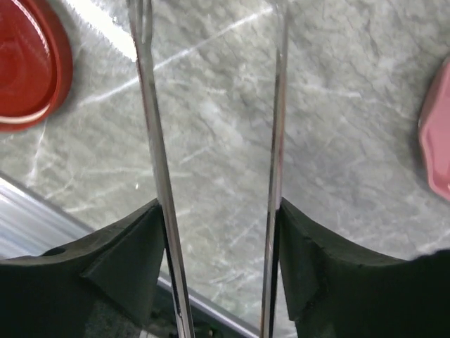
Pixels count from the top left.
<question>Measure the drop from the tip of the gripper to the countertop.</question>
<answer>9.6 centimeters</answer>
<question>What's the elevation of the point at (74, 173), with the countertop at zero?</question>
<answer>0.0 centimeters</answer>
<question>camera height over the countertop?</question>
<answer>22.0 centimeters</answer>
